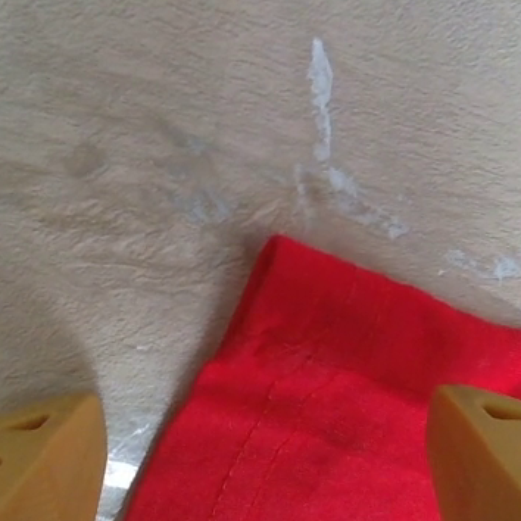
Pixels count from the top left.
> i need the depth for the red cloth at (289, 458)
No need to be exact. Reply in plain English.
The red cloth appears at a camera distance of 102 millimetres.
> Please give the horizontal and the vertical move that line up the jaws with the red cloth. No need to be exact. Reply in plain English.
You point straight at the red cloth after moving 5 millimetres right and 13 millimetres down.
